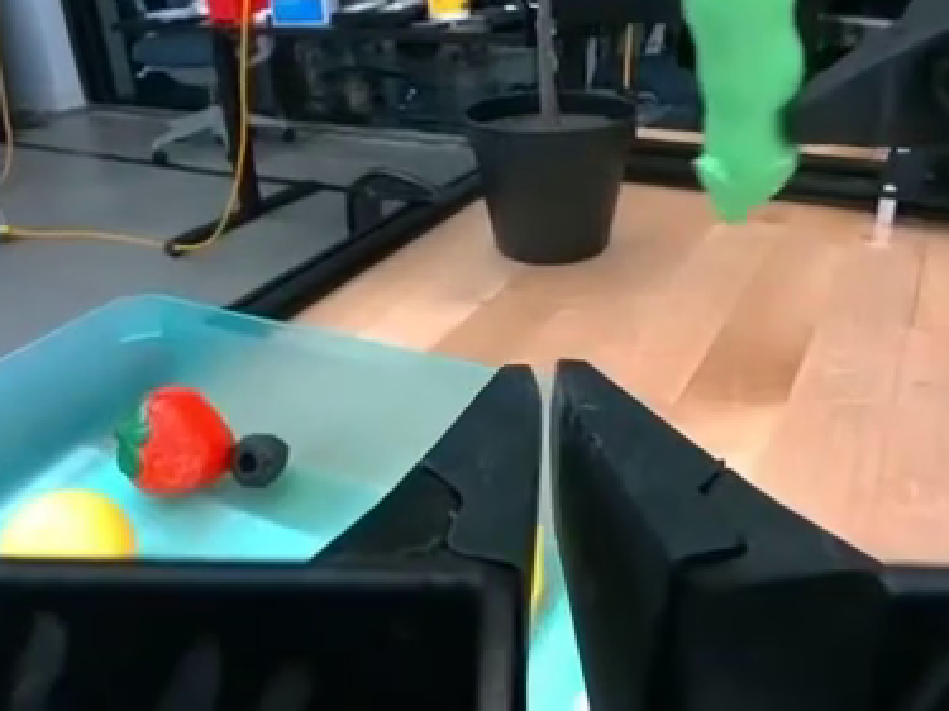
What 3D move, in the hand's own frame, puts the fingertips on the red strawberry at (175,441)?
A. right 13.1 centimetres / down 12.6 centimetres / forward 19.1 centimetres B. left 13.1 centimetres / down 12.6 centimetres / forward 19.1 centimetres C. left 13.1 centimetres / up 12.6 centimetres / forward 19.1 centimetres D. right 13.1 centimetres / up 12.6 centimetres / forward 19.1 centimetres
B. left 13.1 centimetres / down 12.6 centimetres / forward 19.1 centimetres
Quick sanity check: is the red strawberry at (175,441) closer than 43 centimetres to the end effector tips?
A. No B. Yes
B. Yes
